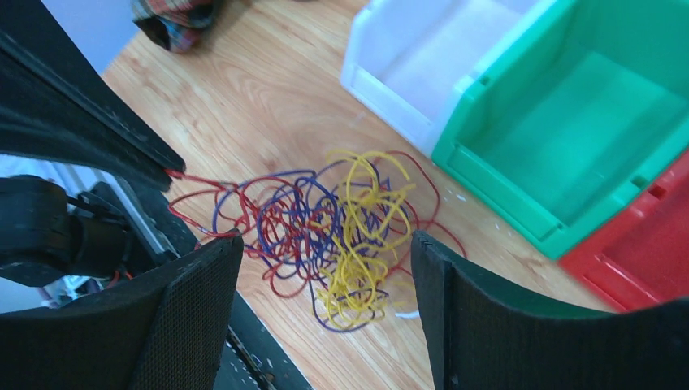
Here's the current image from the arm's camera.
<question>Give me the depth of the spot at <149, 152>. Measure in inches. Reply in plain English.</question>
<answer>Estimated at 5.0 in.</answer>
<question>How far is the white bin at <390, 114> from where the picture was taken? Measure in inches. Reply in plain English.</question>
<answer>Roughly 12.3 in from the viewpoint.</answer>
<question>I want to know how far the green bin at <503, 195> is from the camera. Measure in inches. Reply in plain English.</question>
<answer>Close to 10.2 in.</answer>
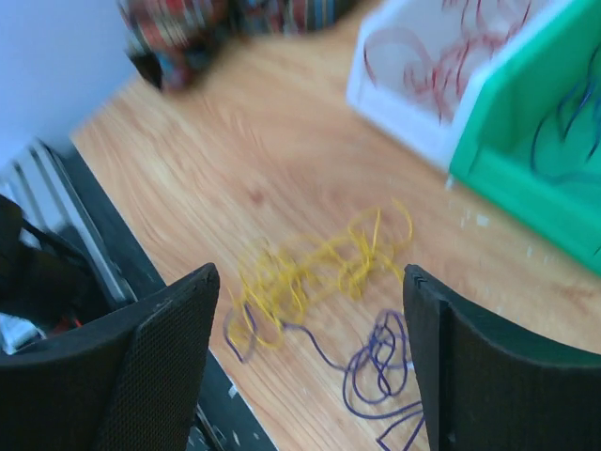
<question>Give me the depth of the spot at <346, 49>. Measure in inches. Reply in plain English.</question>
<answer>Estimated at 16.9 in.</answer>
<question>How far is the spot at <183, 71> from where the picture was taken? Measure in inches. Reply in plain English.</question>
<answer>Roughly 19.1 in from the viewpoint.</answer>
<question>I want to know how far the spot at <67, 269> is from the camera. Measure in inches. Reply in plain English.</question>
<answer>Close to 15.2 in.</answer>
